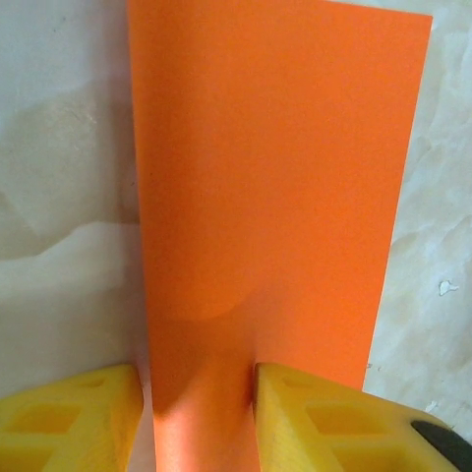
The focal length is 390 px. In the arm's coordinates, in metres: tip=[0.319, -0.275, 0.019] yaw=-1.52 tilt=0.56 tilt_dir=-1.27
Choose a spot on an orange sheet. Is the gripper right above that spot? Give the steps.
Orange sheet: at (275, 103)
Where the gripper would land: (192, 380)
Error right in the picture ≈ 0.020 m
Error up in the picture ≈ 0.063 m
Picture right, in the arm's axes = (cos(yaw), sin(yaw)) = (cos(-1.52), sin(-1.52)) = (0.051, -0.999)
Picture up, in the arm's axes = (-sin(yaw), cos(yaw)) = (0.999, 0.051)
Move = error right × picture right + error up × picture up = 0.020 × (0.051, -0.999) + 0.063 × (0.999, 0.051) = (0.064, -0.017) m
Goal = tip + move = (0.319, -0.275) + (0.064, -0.017) = (0.383, -0.292) m
Distance to move = √(0.064² + (-0.017)²) = 0.066 m
Lined up (within 0.02 m)? 0.066 ≥ 0.02, so no
